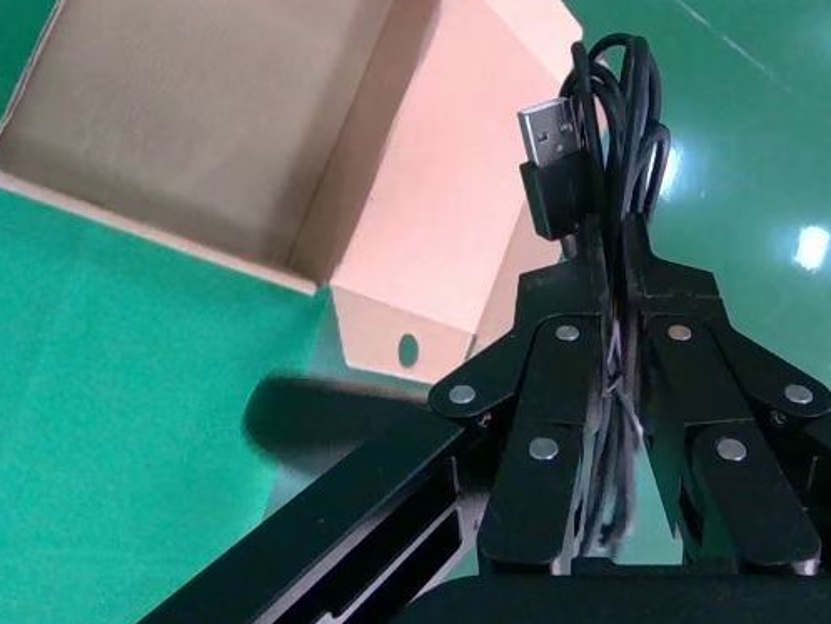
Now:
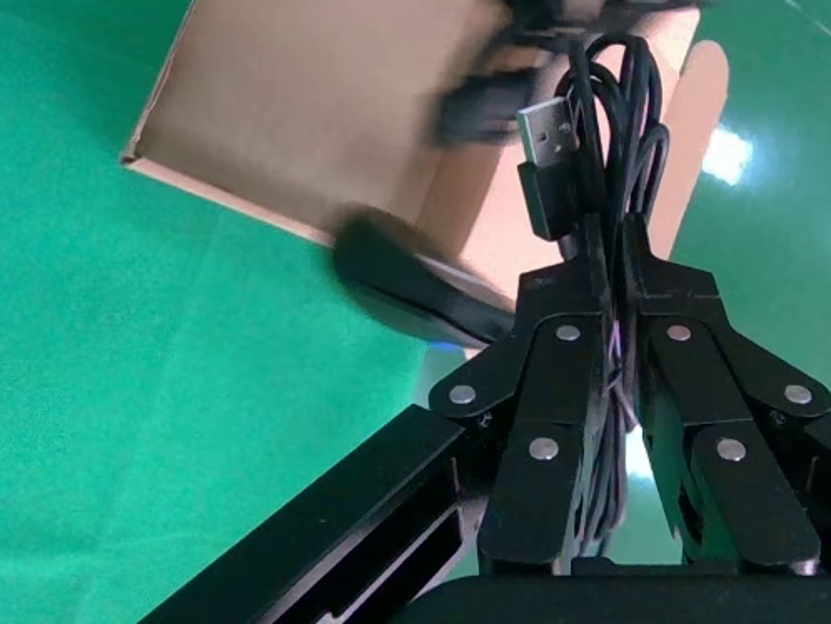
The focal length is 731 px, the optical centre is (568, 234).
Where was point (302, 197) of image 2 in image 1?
[177, 210]
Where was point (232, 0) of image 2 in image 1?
[98, 14]
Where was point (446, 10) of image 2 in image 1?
[325, 28]
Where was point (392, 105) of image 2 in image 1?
[273, 119]
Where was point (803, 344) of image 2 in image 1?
hidden
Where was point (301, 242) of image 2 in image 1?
[177, 257]
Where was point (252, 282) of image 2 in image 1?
[125, 296]
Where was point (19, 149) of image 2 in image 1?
out of view
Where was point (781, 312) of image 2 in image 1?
hidden
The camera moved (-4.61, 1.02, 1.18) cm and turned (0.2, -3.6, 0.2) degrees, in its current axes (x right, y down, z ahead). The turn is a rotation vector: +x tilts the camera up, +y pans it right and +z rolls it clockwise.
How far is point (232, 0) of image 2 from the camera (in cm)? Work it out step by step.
Same point in image 1: (98, 14)
Lens distortion: small
With the camera's turn undone = (98, 14) rotated by (-0.2, 3.6, -0.2) degrees = (160, 26)
Parallax in x = 160 - 232 = -72 px
Pixels from centre = 160 - 568 = -408 px
Depth = (focal length * move right - pixels from centre * move ahead) / parallax = (731 * (-4.61) - (-408) * 1.18) / (-72) = (-3369.91 - (-481.44)) / (-72) = -2888.47 / (-72) = 40.1 cm
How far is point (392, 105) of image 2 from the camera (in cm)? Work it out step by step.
Same point in image 1: (273, 119)
Lens distortion: small
With the camera's turn undone = (273, 119) rotated by (-0.2, 3.6, -0.2) degrees = (325, 125)
Parallax in x = 325 - 392 = -67 px
Pixels from centre = 325 - 568 = -243 px
Depth = (focal length * move right - pixels from centre * move ahead) / parallax = (731 * (-4.61) - (-243) * 1.18) / (-67) = (-3369.91 - (-286.74)) / (-67) = -3083.17 / (-67) = 46.0 cm
